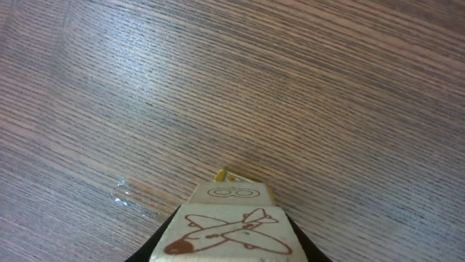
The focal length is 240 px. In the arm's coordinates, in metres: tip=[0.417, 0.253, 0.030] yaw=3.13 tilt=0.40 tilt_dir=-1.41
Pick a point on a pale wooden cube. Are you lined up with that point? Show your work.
Pale wooden cube: at (213, 232)
Spot straight below the gripper: (235, 189)
Error right in the picture ≈ -0.001 m
Error up in the picture ≈ 0.010 m (measured in the arm's xy plane; from this camera angle, the point appears below the landing spot)
Picture right, in the arm's axes = (cos(yaw), sin(yaw)) = (cos(3.13), sin(3.13)) = (-1.000, 0.012)
Picture up, in the arm's axes = (-sin(yaw), cos(yaw)) = (-0.012, -1.000)
Move = error right * picture right + error up * picture up = -0.001 * (-1.000, 0.012) + 0.010 * (-0.012, -1.000) = (0.001, -0.010) m
New position = tip + move = (0.417, 0.253) + (0.001, -0.010) = (0.418, 0.243) m
Length of the move = sqrt(0.001^2 + (-0.010)^2) = 0.010 m
Lined up (within 0.02 m)? 0.010 < 0.02, so yes
